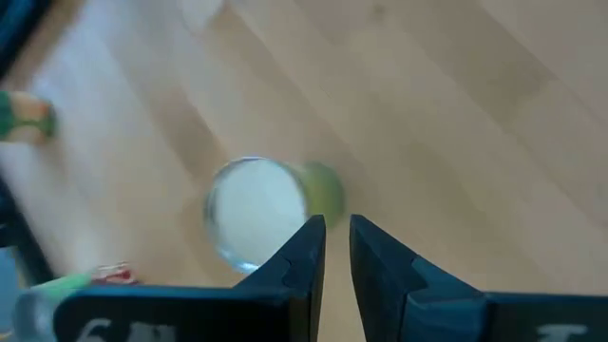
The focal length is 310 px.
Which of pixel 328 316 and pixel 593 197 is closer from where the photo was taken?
pixel 593 197

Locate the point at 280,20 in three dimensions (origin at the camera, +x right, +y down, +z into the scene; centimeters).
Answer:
(-2.3, -13.9, 27.8)

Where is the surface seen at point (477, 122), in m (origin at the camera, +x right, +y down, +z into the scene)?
(0.125, -0.038, 0.223)

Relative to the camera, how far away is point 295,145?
10.80 inches

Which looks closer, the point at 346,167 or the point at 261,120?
the point at 346,167

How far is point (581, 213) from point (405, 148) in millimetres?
122

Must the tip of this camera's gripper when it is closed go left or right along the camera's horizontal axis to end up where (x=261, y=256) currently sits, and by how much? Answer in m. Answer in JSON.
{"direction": "left", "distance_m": 0.037}

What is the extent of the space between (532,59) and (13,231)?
0.594 metres

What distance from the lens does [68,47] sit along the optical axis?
0.382 meters

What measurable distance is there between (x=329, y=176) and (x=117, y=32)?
11.95 inches

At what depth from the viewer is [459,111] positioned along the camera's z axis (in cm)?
22.7

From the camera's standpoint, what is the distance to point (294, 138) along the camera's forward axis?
275 millimetres

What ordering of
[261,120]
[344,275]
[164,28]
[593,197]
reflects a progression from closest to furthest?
[593,197] < [344,275] < [261,120] < [164,28]

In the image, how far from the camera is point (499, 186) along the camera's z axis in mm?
219

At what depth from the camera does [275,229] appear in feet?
0.585

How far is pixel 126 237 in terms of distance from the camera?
0.349 m

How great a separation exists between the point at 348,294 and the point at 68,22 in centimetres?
45.9

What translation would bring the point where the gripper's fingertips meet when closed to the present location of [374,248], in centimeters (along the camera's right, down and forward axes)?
(0.7, 0.0, -3.2)

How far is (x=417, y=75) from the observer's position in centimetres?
23.8

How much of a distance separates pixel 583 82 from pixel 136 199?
0.410 meters

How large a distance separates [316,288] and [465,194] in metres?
0.197

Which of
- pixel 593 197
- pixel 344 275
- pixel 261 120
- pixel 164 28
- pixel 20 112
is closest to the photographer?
pixel 593 197

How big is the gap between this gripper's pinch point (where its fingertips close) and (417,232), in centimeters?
15.3

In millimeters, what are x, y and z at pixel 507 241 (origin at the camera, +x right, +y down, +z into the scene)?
(143, 49, 217)

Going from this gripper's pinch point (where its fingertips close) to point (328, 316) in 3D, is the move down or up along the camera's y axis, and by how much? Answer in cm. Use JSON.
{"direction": "down", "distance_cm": 10.5}

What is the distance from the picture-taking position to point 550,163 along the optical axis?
0.682ft
